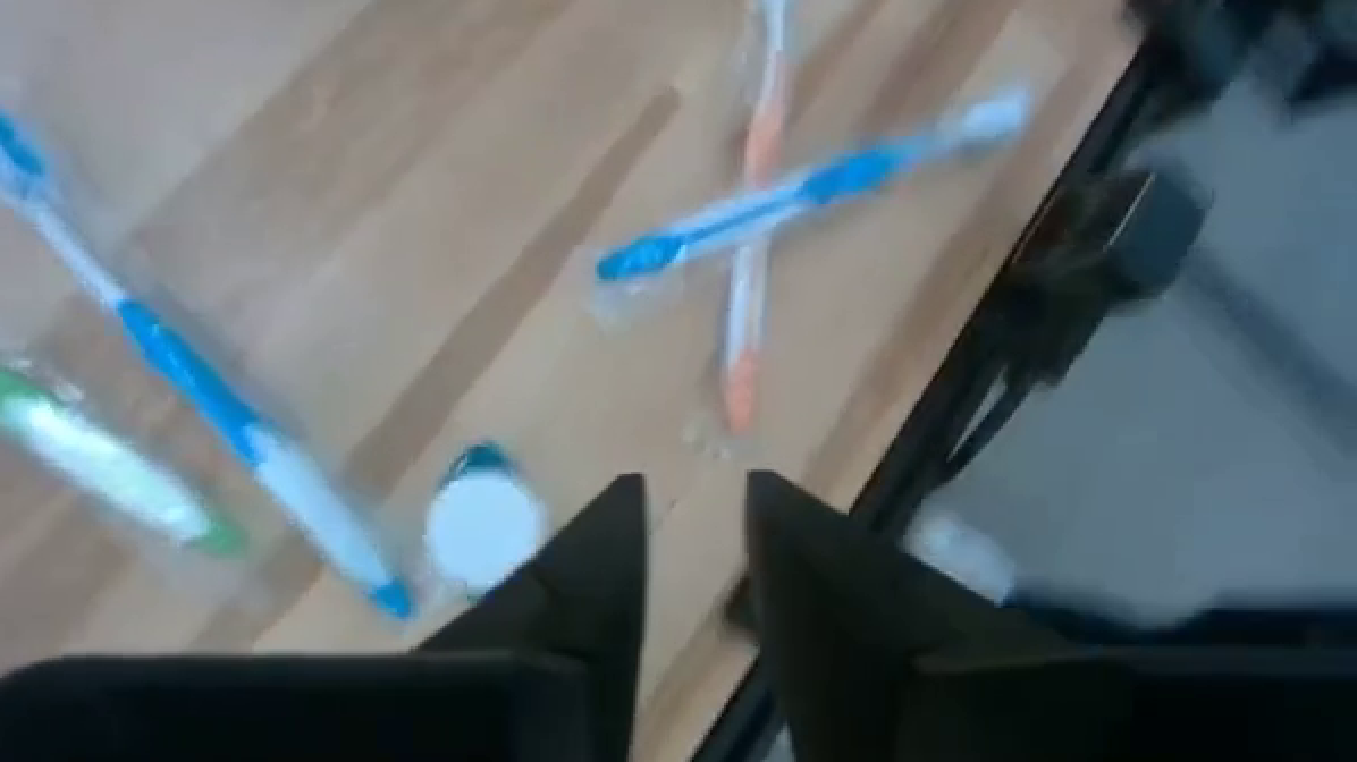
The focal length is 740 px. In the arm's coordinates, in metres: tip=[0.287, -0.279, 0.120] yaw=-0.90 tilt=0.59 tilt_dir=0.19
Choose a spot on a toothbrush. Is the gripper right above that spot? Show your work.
Toothbrush: at (3, 155)
Going straight down, the gripper lands at: (549, 498)
Error right in the image ≈ -0.151 m
Error up in the image ≈ 0.092 m
Image right, in the arm's axes = (cos(yaw), sin(yaw)) = (cos(-0.90), sin(-0.90)) = (0.622, -0.783)
Image up, in the arm's axes = (-sin(yaw), cos(yaw)) = (0.783, 0.622)
Move = error right × image right + error up × image up = -0.151 × (0.622, -0.783) + 0.092 × (0.783, 0.622) = (-0.022, 0.175) m
New position = tip + move = (0.287, -0.279) + (-0.022, 0.175) = (0.265, -0.104) m
Distance to move = √((-0.022)² + 0.175²) = 0.176 m
Lined up (within 0.02 m)? 0.176 ≥ 0.02, so no
